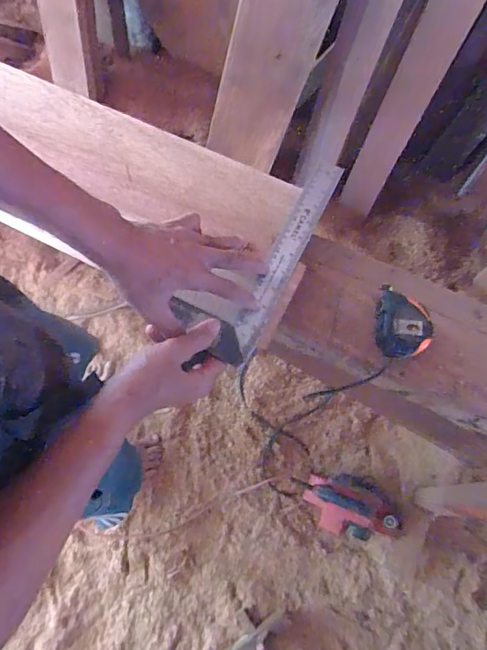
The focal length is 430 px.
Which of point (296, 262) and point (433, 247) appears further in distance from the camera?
point (433, 247)

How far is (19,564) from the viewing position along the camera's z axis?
33.0 centimetres

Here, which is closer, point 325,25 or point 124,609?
point 325,25

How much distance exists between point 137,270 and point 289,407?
883 mm

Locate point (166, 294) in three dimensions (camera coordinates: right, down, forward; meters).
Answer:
(-0.077, -0.030, 0.431)

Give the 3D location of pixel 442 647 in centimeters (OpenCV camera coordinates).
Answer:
(48.4, 78.4, 105.6)

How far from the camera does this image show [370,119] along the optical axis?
1180mm

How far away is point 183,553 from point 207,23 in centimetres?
145.5

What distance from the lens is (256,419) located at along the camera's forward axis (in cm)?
121.0

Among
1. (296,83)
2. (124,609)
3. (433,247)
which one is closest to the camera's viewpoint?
(296,83)

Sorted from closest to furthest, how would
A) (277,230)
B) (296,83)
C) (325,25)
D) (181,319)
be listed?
(181,319)
(277,230)
(325,25)
(296,83)

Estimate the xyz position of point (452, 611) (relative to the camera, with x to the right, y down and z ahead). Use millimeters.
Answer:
(520, 713, 1080)

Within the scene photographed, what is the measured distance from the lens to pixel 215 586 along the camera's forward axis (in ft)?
3.621

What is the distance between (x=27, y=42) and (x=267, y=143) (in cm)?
82.0

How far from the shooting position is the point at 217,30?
123.7 cm

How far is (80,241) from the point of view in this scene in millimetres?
384

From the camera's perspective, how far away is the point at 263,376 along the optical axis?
120.3cm

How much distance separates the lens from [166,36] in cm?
129.5

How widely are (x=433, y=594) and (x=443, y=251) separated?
2.998 feet

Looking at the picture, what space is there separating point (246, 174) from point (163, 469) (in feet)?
2.847

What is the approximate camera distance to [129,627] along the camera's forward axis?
1.069m

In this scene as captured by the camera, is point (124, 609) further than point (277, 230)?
Yes

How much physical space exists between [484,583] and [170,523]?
80.5 centimetres
